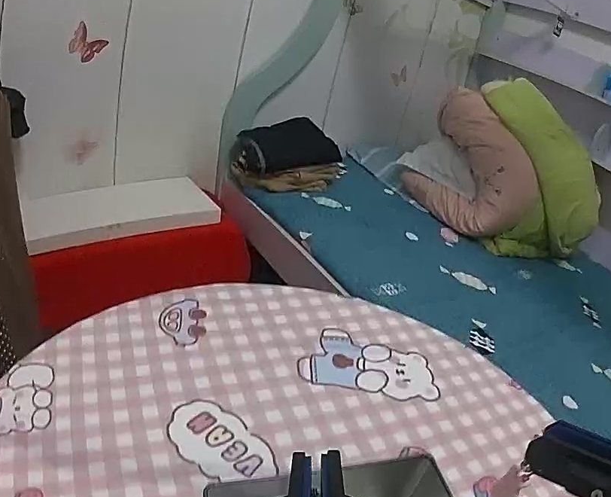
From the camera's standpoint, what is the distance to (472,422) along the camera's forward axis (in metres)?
0.39

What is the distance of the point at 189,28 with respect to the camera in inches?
54.54

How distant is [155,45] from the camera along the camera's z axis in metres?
1.35

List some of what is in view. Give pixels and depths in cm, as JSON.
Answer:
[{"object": "bed", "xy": [528, 297], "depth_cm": 124.7}, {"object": "red box", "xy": [137, 266], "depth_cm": 128.7}, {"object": "round table", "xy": [107, 417], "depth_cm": 32.6}]

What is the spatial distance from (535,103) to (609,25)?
60.5cm

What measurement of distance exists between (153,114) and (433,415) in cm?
139.0

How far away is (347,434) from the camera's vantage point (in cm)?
35.4

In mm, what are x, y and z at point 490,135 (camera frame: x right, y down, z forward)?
(614, -404, 1466)

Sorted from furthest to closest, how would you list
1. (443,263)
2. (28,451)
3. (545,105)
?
(545,105) > (443,263) > (28,451)

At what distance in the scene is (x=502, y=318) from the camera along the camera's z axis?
1.11m

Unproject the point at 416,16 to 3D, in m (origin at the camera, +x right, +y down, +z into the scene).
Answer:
(0.443, -1.000, 1.754)

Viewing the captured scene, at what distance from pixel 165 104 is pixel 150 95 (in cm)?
6.6

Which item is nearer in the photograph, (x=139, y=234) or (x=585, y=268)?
(x=139, y=234)

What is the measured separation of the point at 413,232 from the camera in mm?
1461

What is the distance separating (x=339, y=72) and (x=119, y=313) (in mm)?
1538

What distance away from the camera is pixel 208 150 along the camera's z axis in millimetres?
1650

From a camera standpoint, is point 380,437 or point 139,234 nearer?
point 380,437

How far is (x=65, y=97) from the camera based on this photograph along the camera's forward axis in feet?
4.19
